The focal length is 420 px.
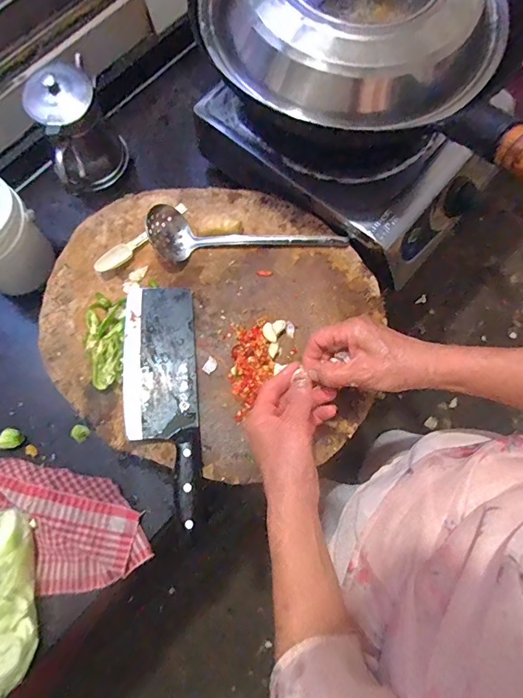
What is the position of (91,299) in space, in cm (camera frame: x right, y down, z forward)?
(-21.4, -6.2, 52.9)

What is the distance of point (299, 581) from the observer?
323 mm

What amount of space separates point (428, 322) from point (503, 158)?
1.079 m

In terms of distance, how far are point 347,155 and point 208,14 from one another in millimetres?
214

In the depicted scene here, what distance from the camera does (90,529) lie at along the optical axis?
0.517m

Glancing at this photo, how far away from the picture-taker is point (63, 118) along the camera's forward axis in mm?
529

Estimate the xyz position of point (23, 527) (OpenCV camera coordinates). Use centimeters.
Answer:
(-29.2, 21.8, 51.2)

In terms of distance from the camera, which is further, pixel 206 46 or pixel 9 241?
pixel 9 241

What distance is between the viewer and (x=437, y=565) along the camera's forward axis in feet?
1.025

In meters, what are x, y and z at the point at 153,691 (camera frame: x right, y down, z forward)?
(-0.288, 0.910, 1.114)

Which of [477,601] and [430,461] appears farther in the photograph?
[430,461]

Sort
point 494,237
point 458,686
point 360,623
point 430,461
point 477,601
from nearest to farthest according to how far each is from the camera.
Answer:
point 458,686, point 477,601, point 360,623, point 430,461, point 494,237

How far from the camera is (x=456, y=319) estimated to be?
1.357m

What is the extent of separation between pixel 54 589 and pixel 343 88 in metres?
0.661

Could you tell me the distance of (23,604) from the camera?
48.3 centimetres

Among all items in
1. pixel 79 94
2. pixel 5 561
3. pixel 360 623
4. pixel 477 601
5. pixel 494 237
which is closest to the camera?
pixel 477 601

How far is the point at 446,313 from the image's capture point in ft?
4.467

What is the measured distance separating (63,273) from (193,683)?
1188 mm

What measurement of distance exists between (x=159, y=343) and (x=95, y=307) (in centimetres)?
10.0

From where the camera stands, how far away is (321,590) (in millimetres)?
327

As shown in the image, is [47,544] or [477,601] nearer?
[477,601]

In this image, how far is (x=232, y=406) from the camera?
497 mm

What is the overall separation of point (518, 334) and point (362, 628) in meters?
1.266
